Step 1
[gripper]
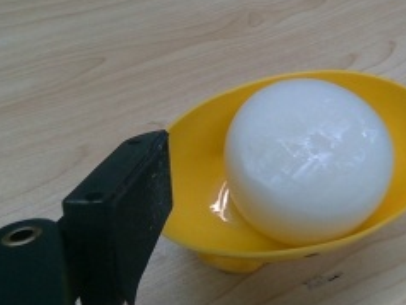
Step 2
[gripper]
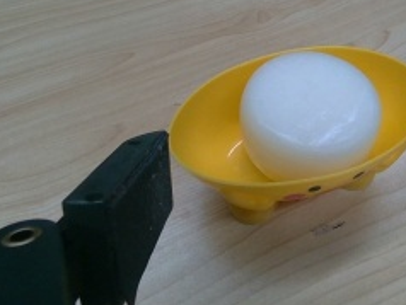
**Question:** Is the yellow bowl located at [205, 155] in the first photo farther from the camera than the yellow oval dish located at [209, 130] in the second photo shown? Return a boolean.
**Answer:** False

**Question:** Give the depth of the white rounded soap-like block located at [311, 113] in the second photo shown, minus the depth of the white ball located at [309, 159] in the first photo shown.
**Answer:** 2.9 centimetres

